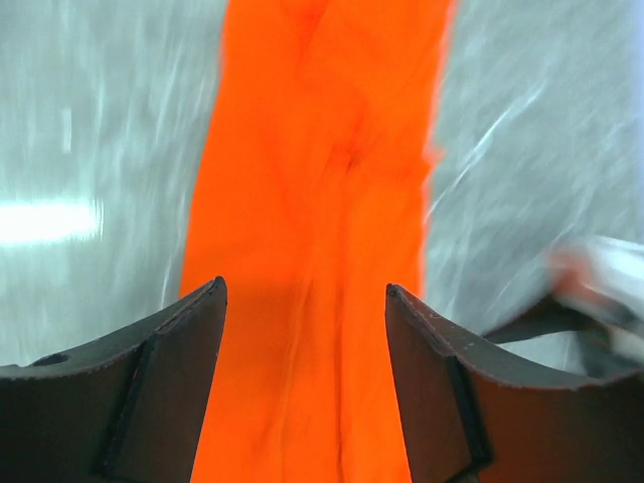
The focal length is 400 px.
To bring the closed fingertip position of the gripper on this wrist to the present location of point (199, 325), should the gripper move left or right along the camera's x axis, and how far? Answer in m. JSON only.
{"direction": "left", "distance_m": 0.031}

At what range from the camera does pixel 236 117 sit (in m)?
0.30

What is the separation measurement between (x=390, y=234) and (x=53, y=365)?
0.33 metres

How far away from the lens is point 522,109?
0.48 meters

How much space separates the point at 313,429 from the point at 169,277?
7.06 inches

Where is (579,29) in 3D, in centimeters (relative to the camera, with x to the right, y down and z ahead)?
(35.3, -29.3, 53.2)

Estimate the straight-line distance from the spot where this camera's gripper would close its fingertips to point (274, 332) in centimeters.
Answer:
18.2

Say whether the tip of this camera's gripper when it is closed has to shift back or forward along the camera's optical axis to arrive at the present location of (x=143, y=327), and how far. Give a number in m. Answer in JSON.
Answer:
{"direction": "back", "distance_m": 0.052}

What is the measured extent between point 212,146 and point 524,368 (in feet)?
0.89

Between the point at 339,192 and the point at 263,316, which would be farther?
the point at 339,192

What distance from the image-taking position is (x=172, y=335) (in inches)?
3.82

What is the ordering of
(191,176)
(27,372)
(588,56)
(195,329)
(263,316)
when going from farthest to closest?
(588,56) → (263,316) → (191,176) → (195,329) → (27,372)

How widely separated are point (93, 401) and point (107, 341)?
1.03 inches

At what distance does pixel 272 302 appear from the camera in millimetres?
318

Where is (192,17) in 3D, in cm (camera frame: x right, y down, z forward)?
(-9.5, -16.9, 29.1)

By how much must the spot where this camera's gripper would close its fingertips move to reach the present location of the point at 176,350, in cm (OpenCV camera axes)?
(-3.1, 1.0, -4.9)

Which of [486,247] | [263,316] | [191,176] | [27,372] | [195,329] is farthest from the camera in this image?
[486,247]

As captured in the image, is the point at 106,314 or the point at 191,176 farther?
the point at 191,176

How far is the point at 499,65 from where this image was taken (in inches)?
17.89

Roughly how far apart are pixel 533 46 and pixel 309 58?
330mm

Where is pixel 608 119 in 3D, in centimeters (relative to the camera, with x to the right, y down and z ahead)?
(42.2, -18.3, 57.2)

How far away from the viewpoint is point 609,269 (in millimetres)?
226

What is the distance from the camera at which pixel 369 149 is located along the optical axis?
35.8 cm

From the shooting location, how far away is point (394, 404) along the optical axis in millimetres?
381

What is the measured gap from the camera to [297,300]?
32.9cm

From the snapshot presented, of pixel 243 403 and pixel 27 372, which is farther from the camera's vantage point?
pixel 243 403

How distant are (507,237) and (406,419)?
0.40m
